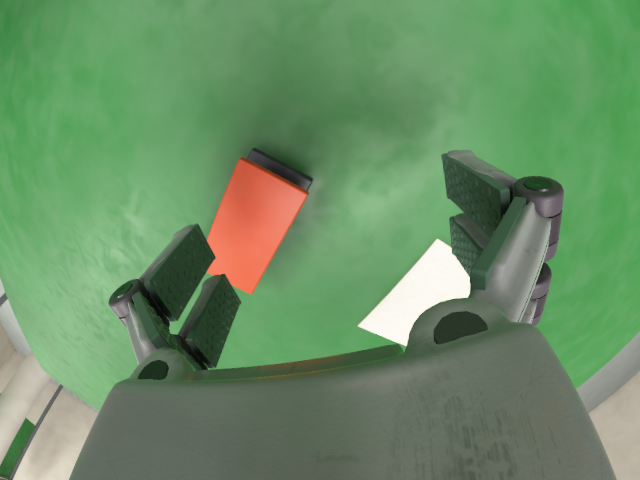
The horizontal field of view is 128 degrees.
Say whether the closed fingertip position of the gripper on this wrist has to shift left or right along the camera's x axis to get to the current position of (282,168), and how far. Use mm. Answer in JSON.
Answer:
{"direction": "left", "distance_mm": 30}

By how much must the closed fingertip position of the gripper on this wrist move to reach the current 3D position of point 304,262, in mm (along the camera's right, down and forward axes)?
(-17, 20, 116)

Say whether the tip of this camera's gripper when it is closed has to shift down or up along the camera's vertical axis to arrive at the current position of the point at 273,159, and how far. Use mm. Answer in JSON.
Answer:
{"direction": "up", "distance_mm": 56}

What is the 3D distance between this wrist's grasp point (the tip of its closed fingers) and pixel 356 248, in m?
0.108

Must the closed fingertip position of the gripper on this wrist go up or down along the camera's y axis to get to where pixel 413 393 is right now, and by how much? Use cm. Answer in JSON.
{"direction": "down", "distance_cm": 1.9}

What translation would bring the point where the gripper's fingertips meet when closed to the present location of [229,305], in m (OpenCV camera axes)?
(-0.049, 0.034, 0.008)

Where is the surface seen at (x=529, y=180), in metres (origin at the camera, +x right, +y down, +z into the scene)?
(0.059, -0.017, 0.065)

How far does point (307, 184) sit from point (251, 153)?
0.046 metres

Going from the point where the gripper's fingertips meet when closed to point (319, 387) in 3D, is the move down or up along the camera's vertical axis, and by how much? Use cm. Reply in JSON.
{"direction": "down", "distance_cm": 2.0}

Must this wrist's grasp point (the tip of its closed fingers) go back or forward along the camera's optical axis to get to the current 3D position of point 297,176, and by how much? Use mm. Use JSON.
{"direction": "forward", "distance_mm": 69}

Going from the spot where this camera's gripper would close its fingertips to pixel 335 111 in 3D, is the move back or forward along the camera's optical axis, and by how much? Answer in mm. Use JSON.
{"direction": "forward", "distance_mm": 51}

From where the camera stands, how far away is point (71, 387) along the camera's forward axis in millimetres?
582

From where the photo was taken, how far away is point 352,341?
0.293m

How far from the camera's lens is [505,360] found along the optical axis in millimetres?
28

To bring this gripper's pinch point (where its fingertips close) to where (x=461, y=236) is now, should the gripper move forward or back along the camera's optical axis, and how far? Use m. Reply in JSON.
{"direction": "back", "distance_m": 0.019}

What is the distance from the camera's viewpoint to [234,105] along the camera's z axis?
0.182 m

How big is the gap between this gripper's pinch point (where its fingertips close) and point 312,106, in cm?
10.3

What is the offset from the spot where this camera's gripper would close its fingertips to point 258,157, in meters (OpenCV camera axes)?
(-0.047, -0.057, 0.064)
